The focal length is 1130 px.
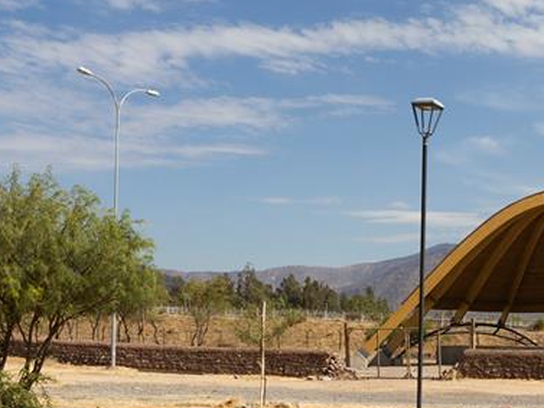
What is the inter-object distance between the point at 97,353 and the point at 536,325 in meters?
33.8

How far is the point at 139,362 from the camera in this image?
42605 millimetres

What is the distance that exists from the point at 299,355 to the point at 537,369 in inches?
324

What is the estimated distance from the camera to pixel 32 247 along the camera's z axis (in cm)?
2064

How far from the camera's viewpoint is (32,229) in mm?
20726

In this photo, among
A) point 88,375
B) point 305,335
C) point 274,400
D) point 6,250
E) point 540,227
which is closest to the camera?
point 6,250

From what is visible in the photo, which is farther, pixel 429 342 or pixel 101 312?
pixel 429 342

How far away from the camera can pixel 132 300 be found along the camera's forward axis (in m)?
22.3

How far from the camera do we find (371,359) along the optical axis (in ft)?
149

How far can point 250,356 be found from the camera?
4043 cm

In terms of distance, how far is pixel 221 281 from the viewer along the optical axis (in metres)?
66.8

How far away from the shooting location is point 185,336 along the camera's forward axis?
6696 centimetres

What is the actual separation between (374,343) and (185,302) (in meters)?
23.3

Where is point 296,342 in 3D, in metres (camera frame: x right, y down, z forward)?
(1.41, 7.75, 63.37)

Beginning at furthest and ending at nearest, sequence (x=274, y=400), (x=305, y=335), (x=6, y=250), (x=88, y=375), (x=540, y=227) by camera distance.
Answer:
(x=305, y=335), (x=540, y=227), (x=88, y=375), (x=274, y=400), (x=6, y=250)

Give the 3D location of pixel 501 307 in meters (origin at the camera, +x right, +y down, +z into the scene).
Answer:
(10.68, 4.85, 51.90)

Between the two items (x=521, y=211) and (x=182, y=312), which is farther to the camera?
(x=182, y=312)

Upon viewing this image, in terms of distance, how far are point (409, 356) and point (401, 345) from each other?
2419 millimetres

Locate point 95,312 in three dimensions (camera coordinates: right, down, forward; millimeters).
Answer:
(-3390, 2097, 22339)

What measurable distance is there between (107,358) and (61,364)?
2.06m

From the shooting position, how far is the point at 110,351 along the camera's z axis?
4298 cm

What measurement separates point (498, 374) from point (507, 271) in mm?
13946

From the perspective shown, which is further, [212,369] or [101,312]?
[212,369]
